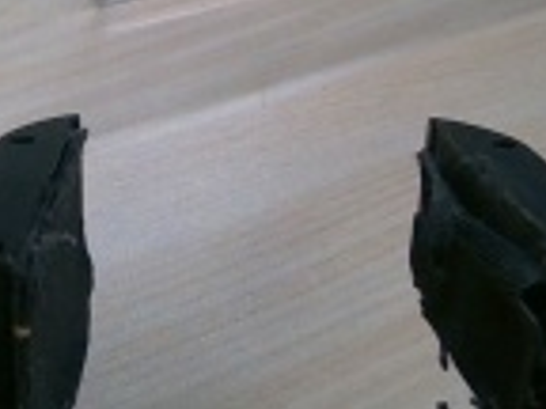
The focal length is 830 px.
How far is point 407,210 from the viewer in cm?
18.0

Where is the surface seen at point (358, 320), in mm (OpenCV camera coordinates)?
(16, 22, 163)

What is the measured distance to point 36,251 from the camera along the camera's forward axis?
7.5cm

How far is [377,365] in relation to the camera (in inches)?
6.27

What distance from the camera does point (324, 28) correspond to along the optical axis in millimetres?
201

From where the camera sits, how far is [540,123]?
206 mm

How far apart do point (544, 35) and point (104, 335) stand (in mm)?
145

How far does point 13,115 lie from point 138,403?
0.207 feet

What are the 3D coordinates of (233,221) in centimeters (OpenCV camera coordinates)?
(-0.8, 0.3, 16.6)

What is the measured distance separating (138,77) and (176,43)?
14mm

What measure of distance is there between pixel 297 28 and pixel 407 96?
0.101ft

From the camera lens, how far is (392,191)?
0.595ft

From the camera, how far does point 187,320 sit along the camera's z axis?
0.152 metres

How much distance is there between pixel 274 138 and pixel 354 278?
0.035 metres

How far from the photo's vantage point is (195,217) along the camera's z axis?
163 millimetres

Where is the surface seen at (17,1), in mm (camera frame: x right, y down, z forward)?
(-57, -45, 177)

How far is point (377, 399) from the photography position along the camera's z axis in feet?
0.511
